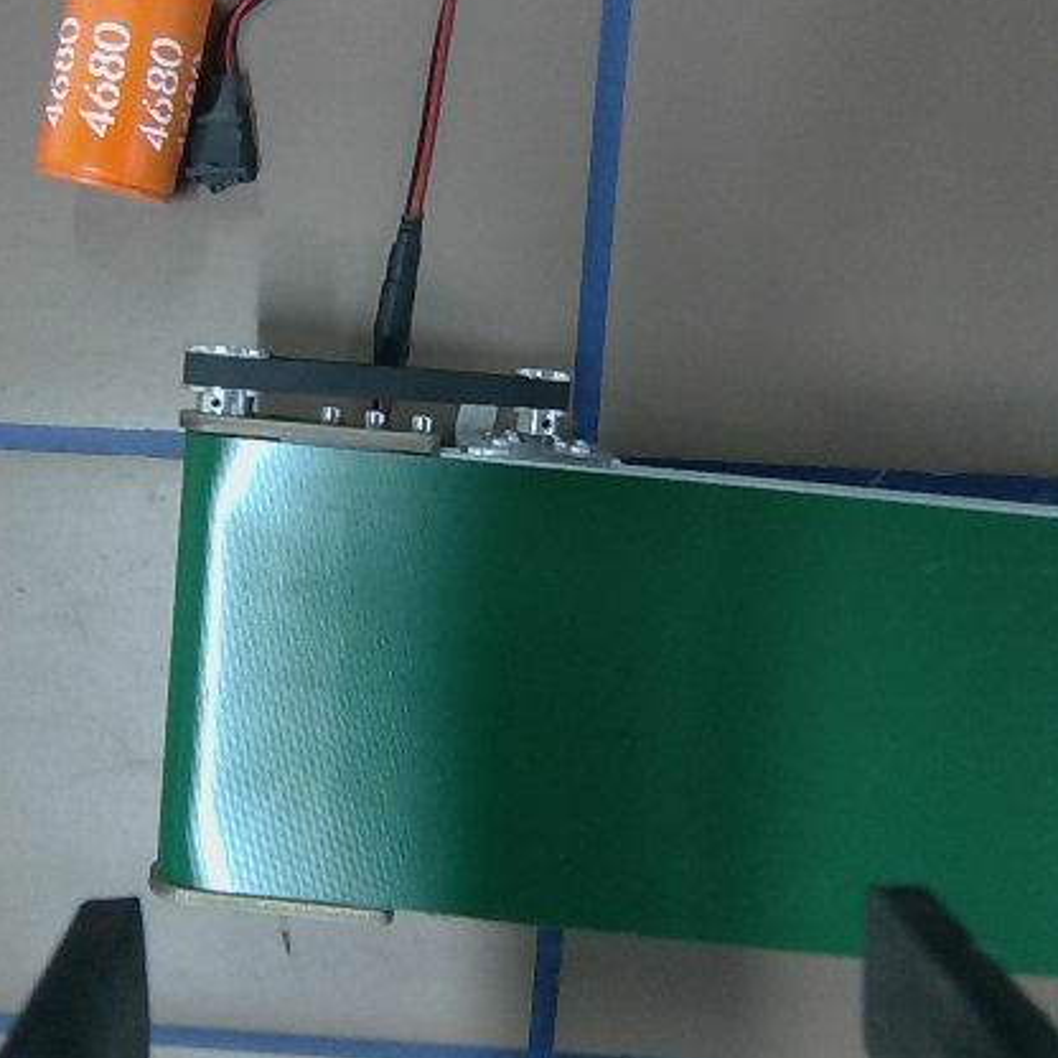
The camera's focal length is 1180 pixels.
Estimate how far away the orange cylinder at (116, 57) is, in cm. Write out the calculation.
Actual size: about 4.5 cm
Edges: (57, 46), (197, 74)
Size in the image = sqrt((197 - 57)^2 + (74 - 46)^2) = 143 px
Distance from the camera = focal length * actual size / size in the image = 1180 * 4.5 / 143 = 37.1 cm
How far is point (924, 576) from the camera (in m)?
0.358
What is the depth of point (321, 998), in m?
0.475
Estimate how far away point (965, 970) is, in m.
0.122
